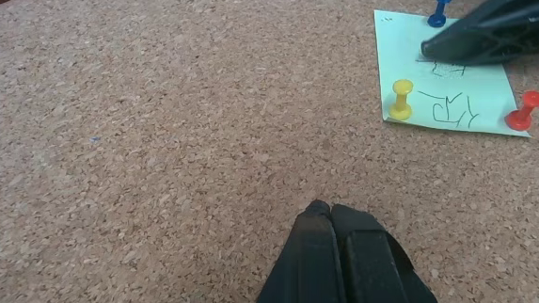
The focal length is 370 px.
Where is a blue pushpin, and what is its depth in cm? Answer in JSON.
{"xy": [438, 9], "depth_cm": 16.1}
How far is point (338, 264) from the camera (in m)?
0.066
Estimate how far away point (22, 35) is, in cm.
15.2
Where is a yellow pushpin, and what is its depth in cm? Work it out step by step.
Pixel: (402, 100)
Edges: (400, 120), (402, 79)
Size in the image = √((402 − 400)² + (120 − 79)²) = 41 px
Actual size ≈ 1.4 cm
Depth = focal length × actual size ÷ size in the image = 370 × 1.4 ÷ 41 = 12.6 cm
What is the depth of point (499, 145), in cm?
12.6
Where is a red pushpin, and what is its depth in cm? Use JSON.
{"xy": [527, 111], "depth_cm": 12.5}
